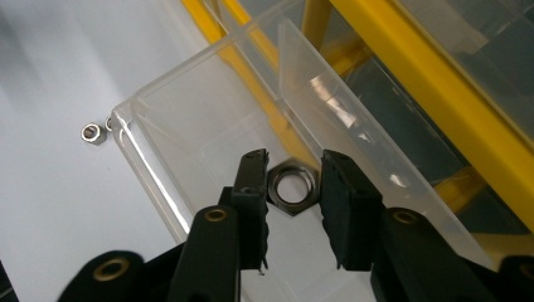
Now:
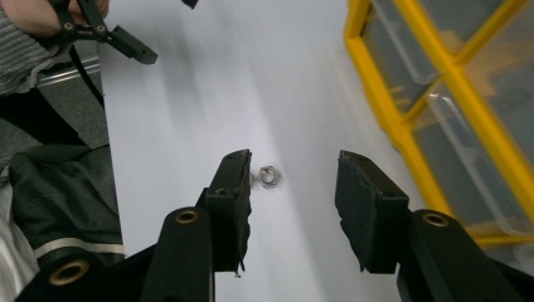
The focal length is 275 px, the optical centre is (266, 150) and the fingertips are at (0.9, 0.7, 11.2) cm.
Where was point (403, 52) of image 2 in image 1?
out of view
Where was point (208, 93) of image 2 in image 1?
[42, 63]
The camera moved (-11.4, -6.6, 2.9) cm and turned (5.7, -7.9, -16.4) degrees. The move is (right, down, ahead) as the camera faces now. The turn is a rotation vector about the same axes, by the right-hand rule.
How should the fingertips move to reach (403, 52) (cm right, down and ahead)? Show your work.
In image 1: out of view, so can't triangulate
Depth by eye ≈ 23.1 cm
Right of the camera ≈ 11.6 cm
Down from the camera ≈ -8.4 cm
From the fingertips = (right, down, depth) - fingertips = (11.6, -8.4, 23.1) - (0.9, 0.7, 11.2) = (10.7, -9.1, 11.9) cm
Would closing now pinch that exact spot? no
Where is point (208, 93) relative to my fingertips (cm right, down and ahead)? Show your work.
In image 1: (42, 63)
Lens distortion: small
Without the rotation = (42, 63) rotated by (-5.7, 7.9, 16.4) degrees = (130, 51)
Disparity in x = 130 - 208 = -78 px
Pixels from centre = 130 - 266 = -136 px
Depth = (focal length × move right - pixels from centre × move ahead) / disparity = (275 × (-11.4) - (-136) × 2.9) / (-78) = (-3135 - (-394.4)) / (-78) = -2740.6 / (-78) = 35.1 cm
Right of the camera = (x - centre x) × depth / focal length = (208 - 266) × 35.1 / 275 = -7.4 cm
Down from the camera = (y - centre y) × depth / focal length = (93 - 150) × 35.1 / 275 = -7.3 cm
From the fingertips = (right, down, depth) - fingertips = (-7.4, -7.3, 35.1) - (0.9, 0.7, 11.2) = (-8.3, -8.0, 23.9) cm
Would closing now pinch that exact spot? no
